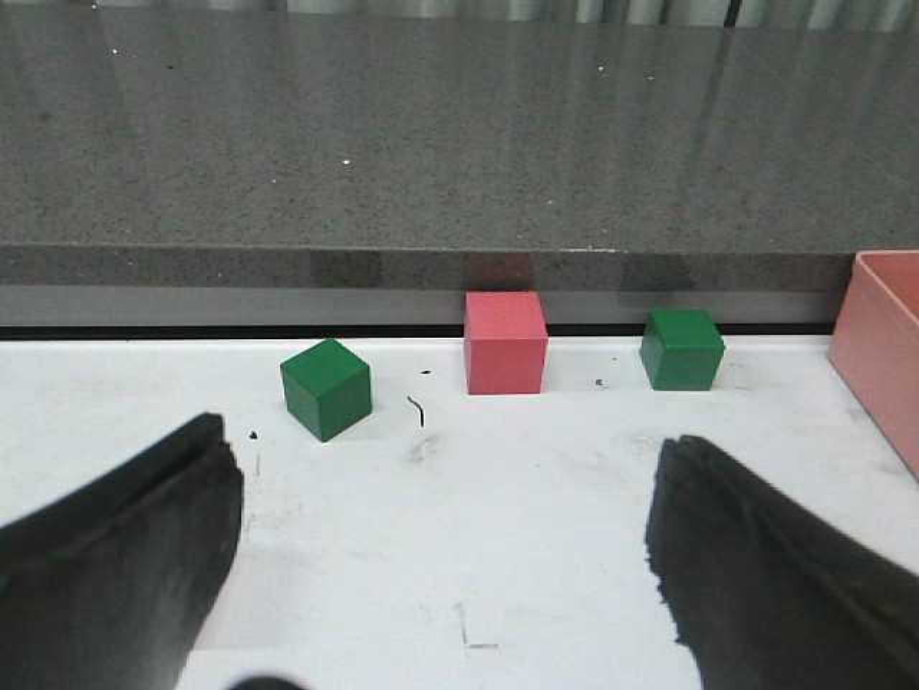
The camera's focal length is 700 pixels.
Planning a pinch grasp on the green cube at column 326, row 380: how wide is it?
a: 3.2 centimetres
b: 7.0 centimetres
c: 1.5 centimetres
b
13 centimetres of clearance, enough for the pink cube at column 506, row 341?
a: Yes
b: No
a
Q: distance between the pink cube at column 506, row 341 and the pink bin at column 876, row 337?
a: 49.0 centimetres
b: 83.6 centimetres
c: 28.7 centimetres
c
the depth at the pink bin?
a: 54.9 centimetres
b: 77.5 centimetres
a
